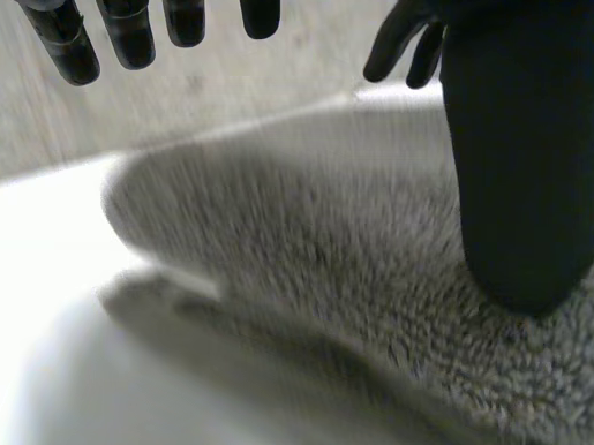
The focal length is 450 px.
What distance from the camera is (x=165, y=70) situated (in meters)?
0.63

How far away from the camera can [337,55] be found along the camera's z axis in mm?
802

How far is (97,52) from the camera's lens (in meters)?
0.57

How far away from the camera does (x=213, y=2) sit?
0.65 meters

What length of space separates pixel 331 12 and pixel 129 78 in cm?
37.5

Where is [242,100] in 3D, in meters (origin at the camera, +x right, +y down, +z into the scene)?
(-0.087, -0.194, 0.712)

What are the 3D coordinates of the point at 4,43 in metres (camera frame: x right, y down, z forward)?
(-0.345, -0.211, 0.507)

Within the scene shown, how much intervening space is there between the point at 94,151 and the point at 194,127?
15.0 centimetres

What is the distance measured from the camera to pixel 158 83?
2.058ft

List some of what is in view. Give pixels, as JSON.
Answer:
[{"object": "towel", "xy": [344, 274]}]

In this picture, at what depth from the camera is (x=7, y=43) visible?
50.9 centimetres

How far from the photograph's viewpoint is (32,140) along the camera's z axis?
549mm

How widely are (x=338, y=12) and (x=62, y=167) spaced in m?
0.52

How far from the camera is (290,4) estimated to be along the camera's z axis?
0.72m
